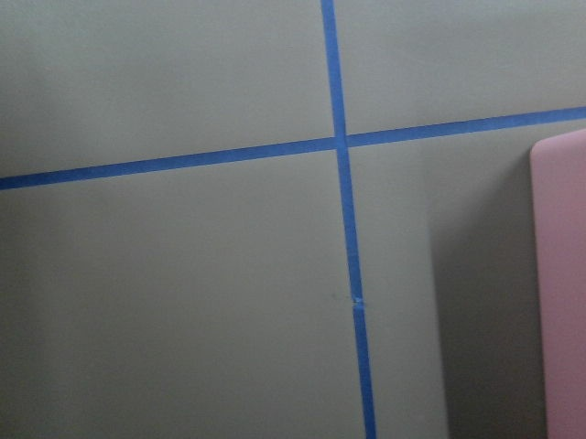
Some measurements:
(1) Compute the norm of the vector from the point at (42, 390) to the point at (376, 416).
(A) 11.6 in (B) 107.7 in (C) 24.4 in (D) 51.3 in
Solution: A
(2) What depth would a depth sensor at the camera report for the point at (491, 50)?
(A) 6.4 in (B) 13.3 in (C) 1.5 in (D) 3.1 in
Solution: B
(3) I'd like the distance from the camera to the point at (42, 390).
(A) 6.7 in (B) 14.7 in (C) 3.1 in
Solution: B
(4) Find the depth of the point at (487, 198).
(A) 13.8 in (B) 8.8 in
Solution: A
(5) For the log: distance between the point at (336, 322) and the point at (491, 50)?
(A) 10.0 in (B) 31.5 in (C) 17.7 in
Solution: A
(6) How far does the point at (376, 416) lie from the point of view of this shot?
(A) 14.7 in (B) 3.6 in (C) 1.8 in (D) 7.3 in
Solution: A
